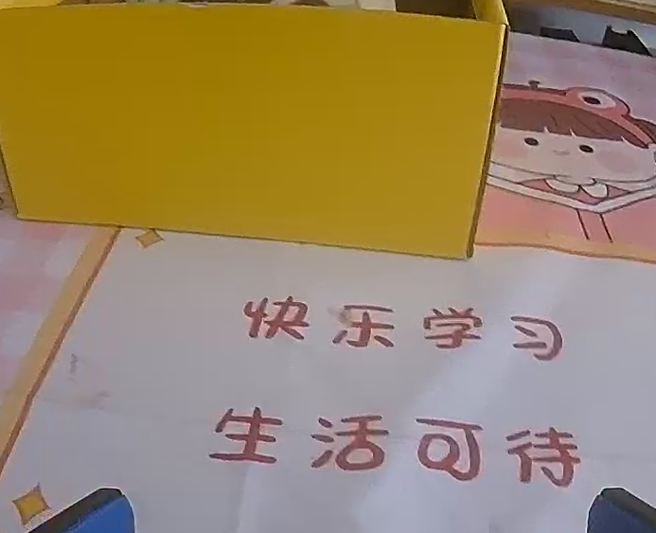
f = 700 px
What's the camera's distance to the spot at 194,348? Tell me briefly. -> Looks like 0.284 metres.
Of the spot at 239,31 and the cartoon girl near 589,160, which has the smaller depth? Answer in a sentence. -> The spot at 239,31 is in front.
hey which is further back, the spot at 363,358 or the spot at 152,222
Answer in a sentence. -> The spot at 152,222 is the farther one.
